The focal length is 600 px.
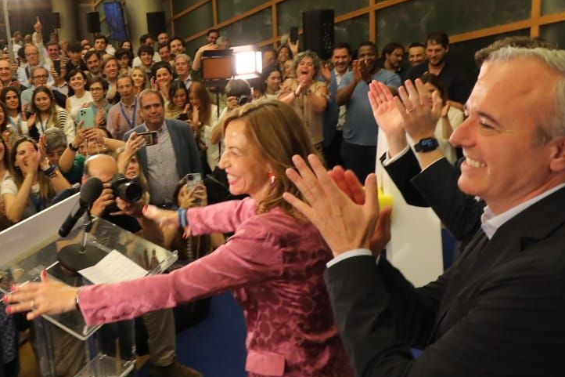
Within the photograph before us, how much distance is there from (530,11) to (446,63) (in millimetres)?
885

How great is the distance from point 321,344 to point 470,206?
558 millimetres

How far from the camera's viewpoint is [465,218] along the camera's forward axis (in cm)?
179

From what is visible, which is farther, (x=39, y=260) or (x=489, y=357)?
(x=39, y=260)

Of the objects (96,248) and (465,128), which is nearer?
(465,128)

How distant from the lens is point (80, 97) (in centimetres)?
610

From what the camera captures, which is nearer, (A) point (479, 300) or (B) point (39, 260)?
(A) point (479, 300)

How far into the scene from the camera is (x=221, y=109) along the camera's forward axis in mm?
5990

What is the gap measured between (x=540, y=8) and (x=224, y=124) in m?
4.62

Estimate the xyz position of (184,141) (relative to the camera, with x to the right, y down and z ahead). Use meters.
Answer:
(-0.67, -0.32, 3.95)

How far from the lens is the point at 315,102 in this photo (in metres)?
5.48

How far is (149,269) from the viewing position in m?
1.89

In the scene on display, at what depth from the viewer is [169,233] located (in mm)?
2251

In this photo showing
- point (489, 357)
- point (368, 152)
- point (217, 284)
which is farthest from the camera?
point (368, 152)

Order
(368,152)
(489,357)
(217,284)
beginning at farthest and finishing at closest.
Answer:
(368,152) > (217,284) > (489,357)

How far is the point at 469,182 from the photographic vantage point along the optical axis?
120cm

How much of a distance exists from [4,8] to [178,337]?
4.86 m

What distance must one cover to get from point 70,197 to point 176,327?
7.13 ft

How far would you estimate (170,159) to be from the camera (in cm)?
388

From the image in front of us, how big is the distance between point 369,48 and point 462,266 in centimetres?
527

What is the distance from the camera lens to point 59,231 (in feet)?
5.74

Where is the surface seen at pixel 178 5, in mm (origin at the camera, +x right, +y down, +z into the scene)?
(-2445, -4271, 13366)

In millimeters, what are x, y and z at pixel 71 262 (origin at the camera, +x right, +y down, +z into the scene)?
(-624, 220, 1706)
